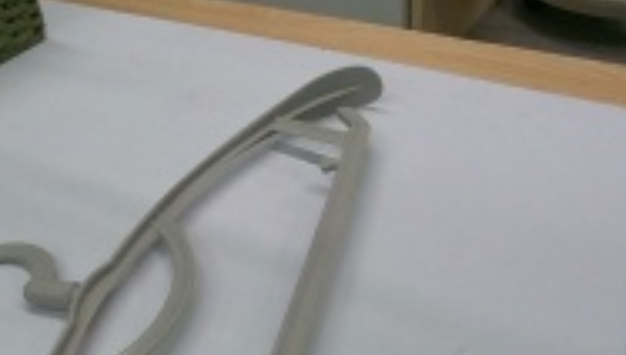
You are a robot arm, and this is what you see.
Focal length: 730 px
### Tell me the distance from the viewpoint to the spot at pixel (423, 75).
19.1 inches

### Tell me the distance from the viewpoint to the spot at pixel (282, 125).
16.4 inches

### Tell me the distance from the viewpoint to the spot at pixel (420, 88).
18.5 inches

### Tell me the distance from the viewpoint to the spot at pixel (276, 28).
22.9 inches

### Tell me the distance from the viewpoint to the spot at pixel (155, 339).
11.5 inches

